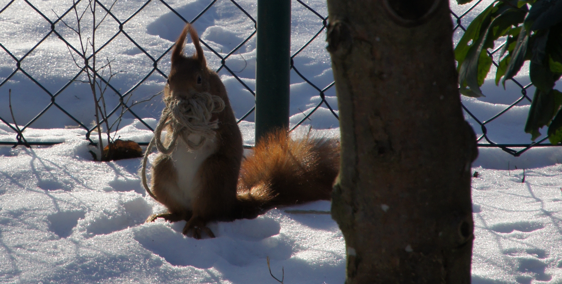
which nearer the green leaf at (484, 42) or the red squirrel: The green leaf
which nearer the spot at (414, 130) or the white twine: The spot at (414, 130)
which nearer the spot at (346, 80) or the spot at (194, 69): The spot at (346, 80)
